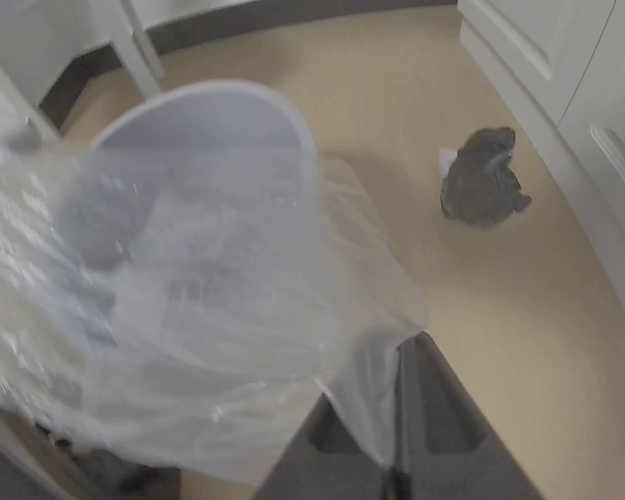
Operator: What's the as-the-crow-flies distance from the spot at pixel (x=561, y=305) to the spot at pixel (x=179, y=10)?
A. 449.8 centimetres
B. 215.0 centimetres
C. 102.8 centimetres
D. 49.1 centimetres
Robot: C
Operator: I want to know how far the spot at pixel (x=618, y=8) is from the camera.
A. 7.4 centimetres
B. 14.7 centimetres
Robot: B
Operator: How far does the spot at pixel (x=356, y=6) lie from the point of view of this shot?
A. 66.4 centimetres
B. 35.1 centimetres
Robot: A
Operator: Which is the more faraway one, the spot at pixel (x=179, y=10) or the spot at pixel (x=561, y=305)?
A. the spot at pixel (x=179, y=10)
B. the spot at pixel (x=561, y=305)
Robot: A
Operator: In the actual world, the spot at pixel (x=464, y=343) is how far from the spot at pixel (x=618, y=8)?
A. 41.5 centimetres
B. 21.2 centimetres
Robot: A
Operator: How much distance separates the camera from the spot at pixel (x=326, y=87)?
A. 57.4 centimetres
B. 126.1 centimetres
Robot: A
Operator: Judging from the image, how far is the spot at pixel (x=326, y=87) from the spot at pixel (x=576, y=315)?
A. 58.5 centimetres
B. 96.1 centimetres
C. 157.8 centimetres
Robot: A
